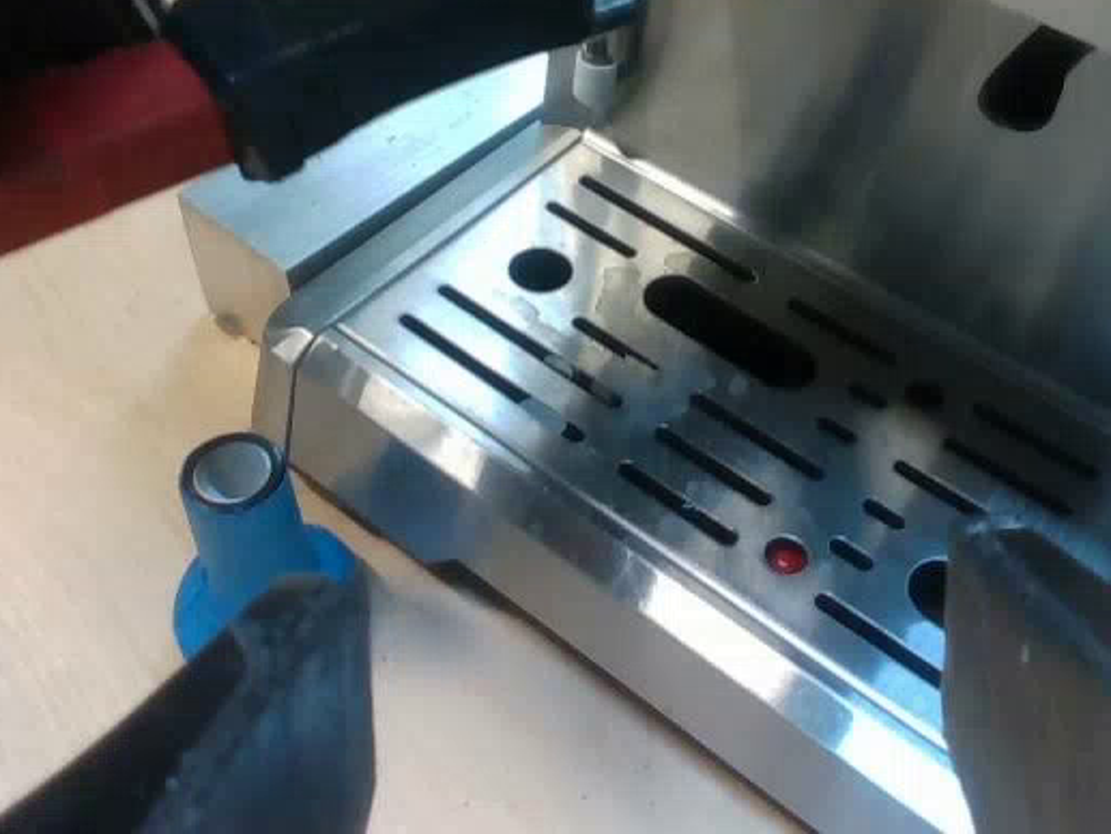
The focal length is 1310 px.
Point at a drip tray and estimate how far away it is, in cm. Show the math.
Position in the image: (686, 441)
Opposite edges: (671, 716), (921, 322)
Span in the image = sqrt((921 - 671)**2 + (716 - 322)**2) = 467 px
True span ~ 13.3 cm
Distance = focal length * true span / span in the image = 1310 * 13.3 / 467 = 37.3 cm
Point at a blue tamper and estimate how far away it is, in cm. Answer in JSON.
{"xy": [252, 534], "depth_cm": 31.7}
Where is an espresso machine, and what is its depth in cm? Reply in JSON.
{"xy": [882, 248], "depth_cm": 37.7}
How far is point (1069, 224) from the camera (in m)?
0.33
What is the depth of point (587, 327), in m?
0.37
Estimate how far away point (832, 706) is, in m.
0.30
